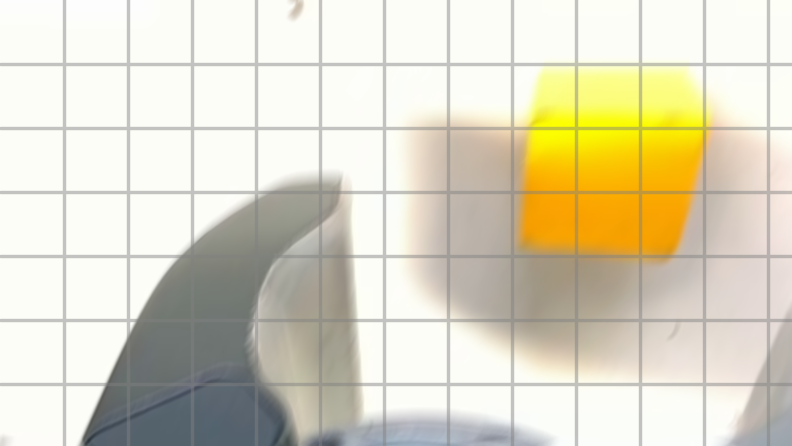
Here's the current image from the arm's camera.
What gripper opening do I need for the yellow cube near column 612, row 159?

4.2 cm

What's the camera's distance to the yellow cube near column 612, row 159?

14.7 cm

